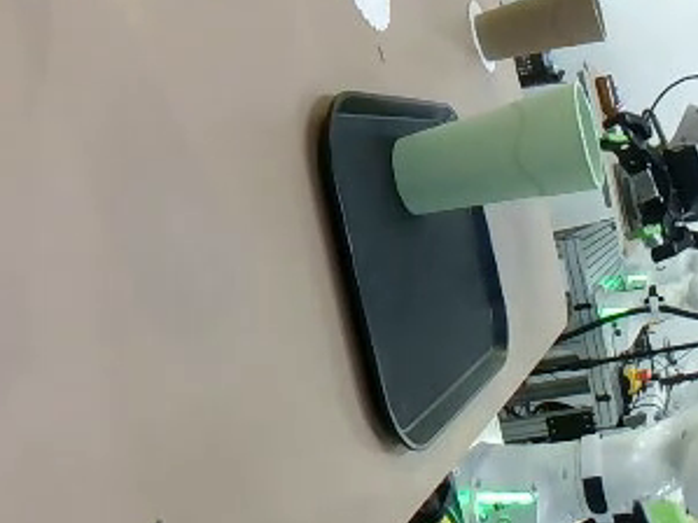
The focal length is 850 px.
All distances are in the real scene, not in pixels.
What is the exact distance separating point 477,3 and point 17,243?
37.70 inches

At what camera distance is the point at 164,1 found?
1.399 feet

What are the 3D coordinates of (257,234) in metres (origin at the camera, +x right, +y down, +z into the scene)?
(-0.052, -0.015, 0.476)

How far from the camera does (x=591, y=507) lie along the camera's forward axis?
1031mm

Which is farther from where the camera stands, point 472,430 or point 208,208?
point 472,430

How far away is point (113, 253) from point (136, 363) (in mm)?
49

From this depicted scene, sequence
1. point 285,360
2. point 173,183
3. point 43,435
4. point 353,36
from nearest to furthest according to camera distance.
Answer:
point 43,435, point 173,183, point 285,360, point 353,36

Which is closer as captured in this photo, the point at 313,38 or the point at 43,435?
the point at 43,435

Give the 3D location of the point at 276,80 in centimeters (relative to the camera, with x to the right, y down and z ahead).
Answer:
(-4.7, -11.5, 53.3)

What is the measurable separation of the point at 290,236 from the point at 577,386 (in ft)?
6.476

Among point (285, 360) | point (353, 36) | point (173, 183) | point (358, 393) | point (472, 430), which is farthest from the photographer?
point (472, 430)

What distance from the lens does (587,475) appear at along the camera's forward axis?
3.354ft

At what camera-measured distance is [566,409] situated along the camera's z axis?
2.295 metres

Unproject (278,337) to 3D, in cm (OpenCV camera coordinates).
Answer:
(-4.0, 4.3, 47.7)

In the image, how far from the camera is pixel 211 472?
392mm

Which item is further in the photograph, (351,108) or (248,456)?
(351,108)

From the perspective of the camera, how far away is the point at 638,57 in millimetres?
2889

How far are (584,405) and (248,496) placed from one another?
2040 millimetres

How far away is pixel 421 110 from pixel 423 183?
0.125 metres

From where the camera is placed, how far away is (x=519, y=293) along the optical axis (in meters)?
1.009

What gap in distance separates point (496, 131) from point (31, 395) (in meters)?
0.424

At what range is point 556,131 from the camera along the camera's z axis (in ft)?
1.967

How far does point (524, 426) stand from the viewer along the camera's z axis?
7.453 feet
